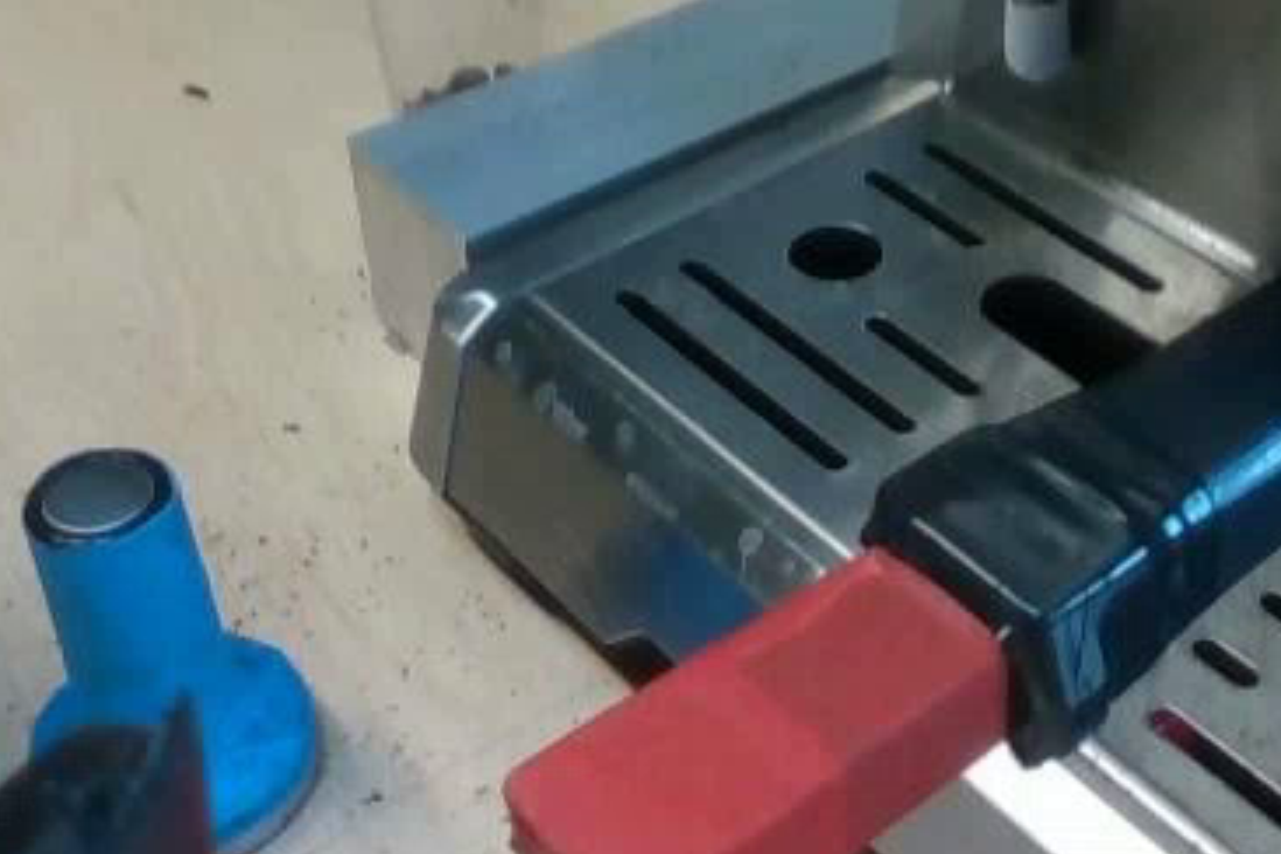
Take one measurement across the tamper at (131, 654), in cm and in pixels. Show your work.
True span ≈ 7.6 cm
Endpoints: (28, 492), (255, 849)
Span in pixels = sqrt((255 - 28)^2 + (849 - 492)^2) = 423 px
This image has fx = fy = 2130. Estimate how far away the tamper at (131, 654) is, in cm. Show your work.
Distance = focal length * true span / span in pixels = 2130 * 7.6 / 423 = 38.3 cm
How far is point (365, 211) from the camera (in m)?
0.477
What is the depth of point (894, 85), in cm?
47.3
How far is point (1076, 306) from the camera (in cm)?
40.6
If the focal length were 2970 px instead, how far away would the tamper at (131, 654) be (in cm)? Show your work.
Distance = focal length * true span / span in pixels = 2970 * 7.6 / 423 = 53.4 cm
